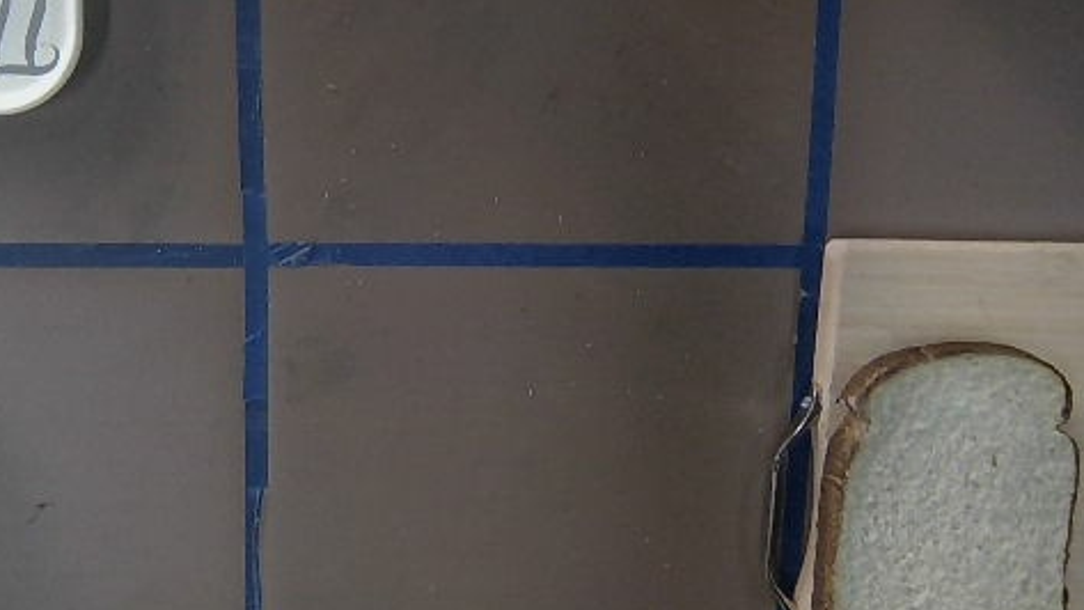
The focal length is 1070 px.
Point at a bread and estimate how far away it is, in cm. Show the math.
Location: (949, 468)
Edges: (821, 493), (1070, 507)
Apparent span = √((1070 − 821)² + (507 − 493)²) = 249 px
Physical span ≈ 10.6 cm
Distance = focal length × physical span / apparent span = 1070 × 10.6 / 249 = 45.6 cm
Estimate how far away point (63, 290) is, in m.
0.444
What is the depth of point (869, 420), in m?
0.437
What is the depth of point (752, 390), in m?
0.460
